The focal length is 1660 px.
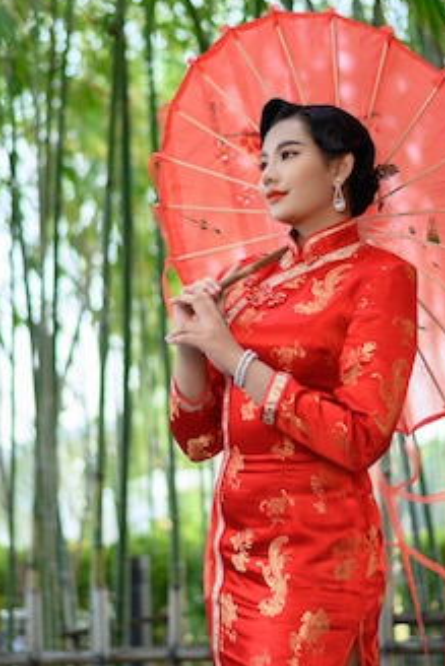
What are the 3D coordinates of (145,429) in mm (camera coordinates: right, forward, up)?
(-561, 12115, -700)

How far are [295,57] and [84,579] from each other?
24.0 ft

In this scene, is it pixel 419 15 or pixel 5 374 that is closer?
pixel 419 15

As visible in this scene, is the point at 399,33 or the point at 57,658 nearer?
the point at 57,658

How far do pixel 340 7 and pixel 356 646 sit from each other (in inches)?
155

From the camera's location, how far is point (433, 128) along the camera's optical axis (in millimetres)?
2808

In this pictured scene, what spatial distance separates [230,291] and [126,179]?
2.70m

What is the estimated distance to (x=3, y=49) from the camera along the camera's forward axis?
6.00 metres

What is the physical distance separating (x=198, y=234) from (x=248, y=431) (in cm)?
55

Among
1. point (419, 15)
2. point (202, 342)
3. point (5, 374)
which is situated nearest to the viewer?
point (202, 342)

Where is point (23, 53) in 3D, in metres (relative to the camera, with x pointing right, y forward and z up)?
(-0.72, 5.97, 1.01)

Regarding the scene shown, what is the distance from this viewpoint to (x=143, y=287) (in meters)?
10.4

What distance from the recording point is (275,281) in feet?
8.84

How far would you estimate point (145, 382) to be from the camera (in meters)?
10.6

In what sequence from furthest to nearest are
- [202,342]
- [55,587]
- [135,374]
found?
[135,374]
[55,587]
[202,342]

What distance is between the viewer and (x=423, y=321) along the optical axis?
9.74ft

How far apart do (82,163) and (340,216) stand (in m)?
7.32

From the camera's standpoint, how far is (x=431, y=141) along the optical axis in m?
2.81

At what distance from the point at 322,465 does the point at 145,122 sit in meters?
7.40

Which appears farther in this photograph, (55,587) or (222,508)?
(55,587)

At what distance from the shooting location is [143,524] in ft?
50.5

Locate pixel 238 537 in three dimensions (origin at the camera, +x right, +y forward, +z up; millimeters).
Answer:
(25, 2600, -317)

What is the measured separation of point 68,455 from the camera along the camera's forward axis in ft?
37.5
